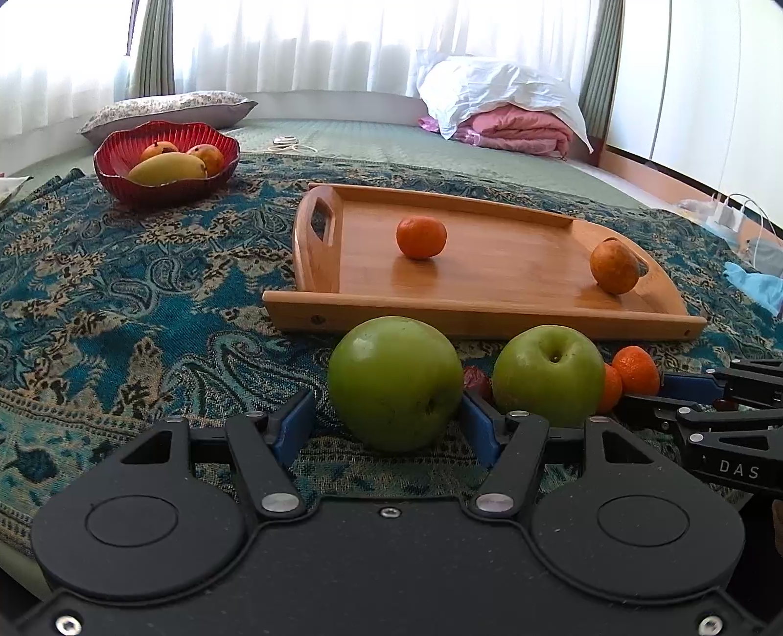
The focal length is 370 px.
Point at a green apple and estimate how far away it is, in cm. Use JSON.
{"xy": [395, 372], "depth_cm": 13.0}
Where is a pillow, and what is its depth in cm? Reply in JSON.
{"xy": [218, 109], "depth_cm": 107.1}
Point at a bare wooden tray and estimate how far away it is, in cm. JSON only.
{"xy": [512, 270], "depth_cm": 31.1}
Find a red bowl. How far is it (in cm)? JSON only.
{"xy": [118, 153], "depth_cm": 37.4}
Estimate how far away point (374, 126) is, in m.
1.429
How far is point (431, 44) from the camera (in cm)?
137.2
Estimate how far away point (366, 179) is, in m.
0.536
